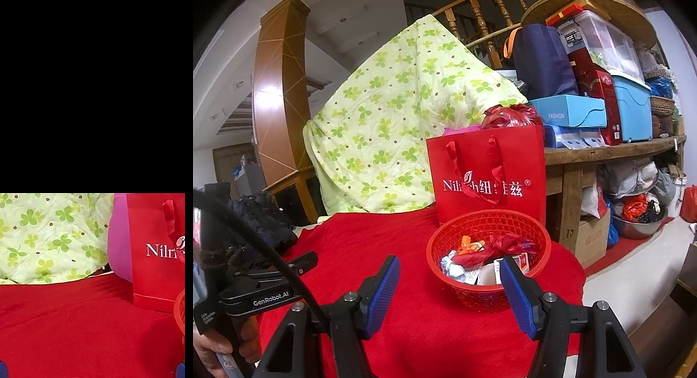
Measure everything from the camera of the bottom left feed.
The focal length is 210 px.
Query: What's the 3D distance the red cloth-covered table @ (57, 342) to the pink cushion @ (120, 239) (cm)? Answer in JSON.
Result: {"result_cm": 42.5}
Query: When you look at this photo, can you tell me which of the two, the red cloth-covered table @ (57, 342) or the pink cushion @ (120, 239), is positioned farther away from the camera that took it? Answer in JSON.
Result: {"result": "pink cushion"}
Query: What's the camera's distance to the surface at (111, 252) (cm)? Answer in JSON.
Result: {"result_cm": 83.3}
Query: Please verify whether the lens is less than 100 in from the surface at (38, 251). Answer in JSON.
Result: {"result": true}
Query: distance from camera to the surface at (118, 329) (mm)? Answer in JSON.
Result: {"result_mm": 555}
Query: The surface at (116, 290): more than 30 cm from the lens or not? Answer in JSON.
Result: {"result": true}
